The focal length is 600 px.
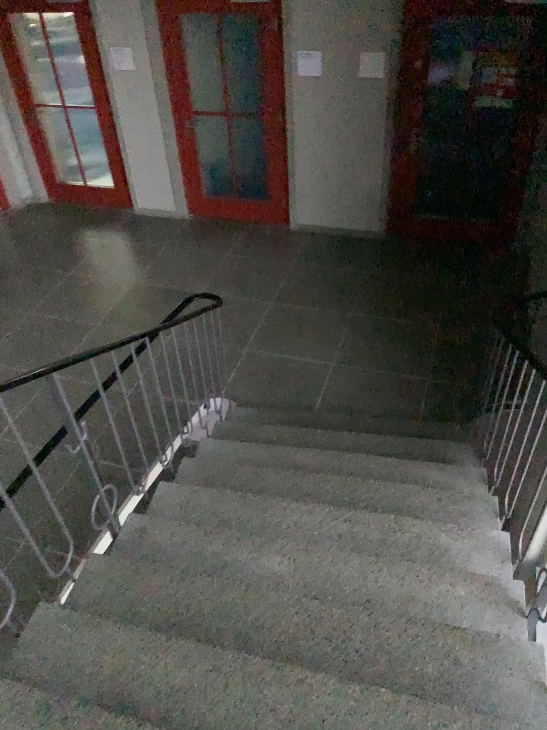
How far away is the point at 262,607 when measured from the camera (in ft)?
6.91

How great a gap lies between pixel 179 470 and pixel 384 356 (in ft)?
7.24

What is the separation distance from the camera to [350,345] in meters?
4.97

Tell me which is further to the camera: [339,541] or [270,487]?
[270,487]

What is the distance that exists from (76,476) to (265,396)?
1.72 m

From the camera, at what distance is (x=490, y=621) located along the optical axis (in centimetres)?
210

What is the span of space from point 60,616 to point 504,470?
2.20 m

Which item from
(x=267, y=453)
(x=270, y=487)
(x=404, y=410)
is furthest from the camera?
(x=404, y=410)

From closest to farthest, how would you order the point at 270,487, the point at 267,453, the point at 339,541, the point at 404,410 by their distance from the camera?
the point at 339,541, the point at 270,487, the point at 267,453, the point at 404,410

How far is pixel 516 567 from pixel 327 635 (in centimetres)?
90

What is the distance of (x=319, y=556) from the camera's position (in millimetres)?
2447

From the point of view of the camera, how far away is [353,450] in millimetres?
3582

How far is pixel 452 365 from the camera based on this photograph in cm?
466

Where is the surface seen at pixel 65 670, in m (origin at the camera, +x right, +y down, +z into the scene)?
(-0.61, 0.92, 1.77)

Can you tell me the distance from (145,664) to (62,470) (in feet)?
4.81

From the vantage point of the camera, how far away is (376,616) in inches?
83.0

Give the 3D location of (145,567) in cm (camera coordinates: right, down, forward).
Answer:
(-48, 80, 229)

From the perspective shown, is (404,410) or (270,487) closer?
(270,487)

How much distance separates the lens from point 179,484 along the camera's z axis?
3.01 metres

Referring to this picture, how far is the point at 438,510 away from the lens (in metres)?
2.87

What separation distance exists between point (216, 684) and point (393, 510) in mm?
1338

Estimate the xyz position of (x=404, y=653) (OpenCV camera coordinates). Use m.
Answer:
(0.42, 0.95, 1.94)

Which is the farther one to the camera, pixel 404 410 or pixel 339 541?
pixel 404 410
